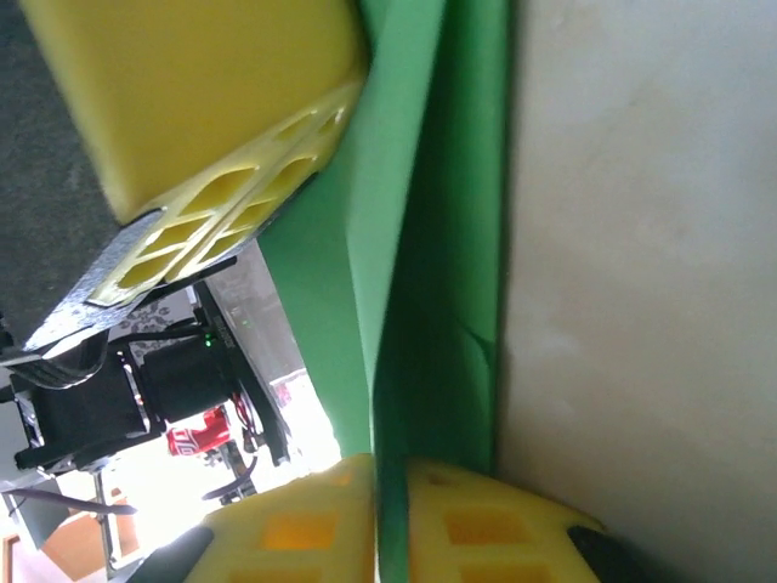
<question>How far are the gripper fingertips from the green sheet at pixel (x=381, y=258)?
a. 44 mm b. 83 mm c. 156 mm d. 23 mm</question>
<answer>a</answer>
